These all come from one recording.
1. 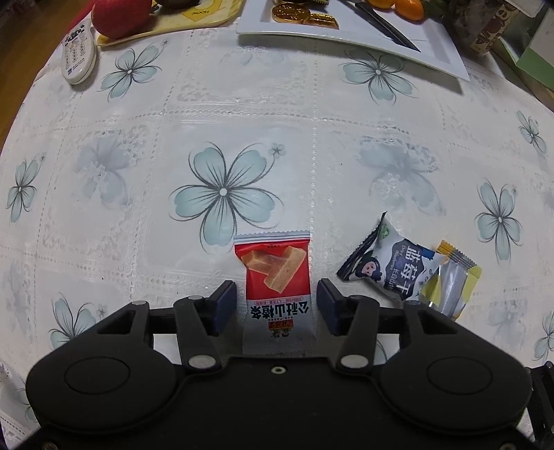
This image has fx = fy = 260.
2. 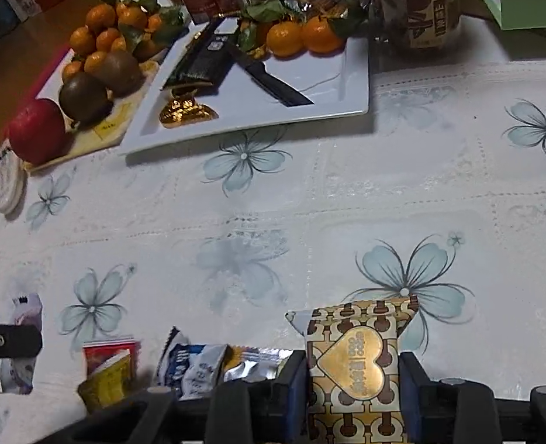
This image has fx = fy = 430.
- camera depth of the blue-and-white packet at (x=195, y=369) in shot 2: 24.3 cm
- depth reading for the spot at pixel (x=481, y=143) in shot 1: 19.5 cm
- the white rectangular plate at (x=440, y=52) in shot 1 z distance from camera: 20.4 cm
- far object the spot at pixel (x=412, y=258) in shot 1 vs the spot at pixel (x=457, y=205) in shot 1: the spot at pixel (x=457, y=205) in shot 1
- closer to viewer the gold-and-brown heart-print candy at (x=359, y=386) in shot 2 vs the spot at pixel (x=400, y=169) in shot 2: the gold-and-brown heart-print candy at (x=359, y=386) in shot 2
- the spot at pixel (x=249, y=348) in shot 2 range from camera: 25.3 cm
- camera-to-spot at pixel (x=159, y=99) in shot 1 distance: 19.2 cm
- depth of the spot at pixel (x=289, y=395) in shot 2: 9.9 cm
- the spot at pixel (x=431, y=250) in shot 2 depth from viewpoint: 26.5 cm
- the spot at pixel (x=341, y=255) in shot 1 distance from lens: 17.1 cm
